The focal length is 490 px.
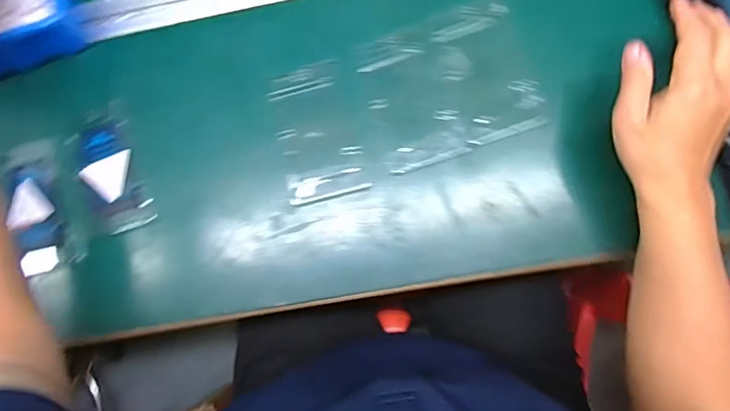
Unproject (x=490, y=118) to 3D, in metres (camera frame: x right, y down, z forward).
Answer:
(0.117, -0.082, 0.474)

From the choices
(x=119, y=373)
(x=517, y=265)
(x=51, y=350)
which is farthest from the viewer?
(x=119, y=373)

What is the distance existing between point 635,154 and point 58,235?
51.9cm

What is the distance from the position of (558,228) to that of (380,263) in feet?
0.543

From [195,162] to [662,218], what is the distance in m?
0.406

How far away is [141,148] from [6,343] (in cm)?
21.2

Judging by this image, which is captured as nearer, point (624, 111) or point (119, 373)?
point (624, 111)

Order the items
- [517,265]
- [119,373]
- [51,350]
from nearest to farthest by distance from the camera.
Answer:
[51,350] → [517,265] → [119,373]

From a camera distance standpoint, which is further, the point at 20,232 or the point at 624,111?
the point at 20,232

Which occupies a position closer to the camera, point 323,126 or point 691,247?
point 691,247

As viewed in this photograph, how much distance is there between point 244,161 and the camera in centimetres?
47.2

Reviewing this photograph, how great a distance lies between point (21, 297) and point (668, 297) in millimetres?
504

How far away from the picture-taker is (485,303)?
0.597m

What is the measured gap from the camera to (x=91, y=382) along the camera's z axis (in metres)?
1.066

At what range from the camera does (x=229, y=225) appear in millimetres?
465

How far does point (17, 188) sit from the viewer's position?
0.465 meters

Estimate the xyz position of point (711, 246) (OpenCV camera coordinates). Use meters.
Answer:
(0.265, 0.032, 0.396)

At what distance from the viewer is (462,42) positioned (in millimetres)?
479

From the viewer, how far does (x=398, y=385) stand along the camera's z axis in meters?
0.325

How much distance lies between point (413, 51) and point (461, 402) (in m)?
0.319

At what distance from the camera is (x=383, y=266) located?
1.517 feet

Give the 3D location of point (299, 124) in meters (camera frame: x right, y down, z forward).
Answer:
(-0.064, -0.078, 0.473)

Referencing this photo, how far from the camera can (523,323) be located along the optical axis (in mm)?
583
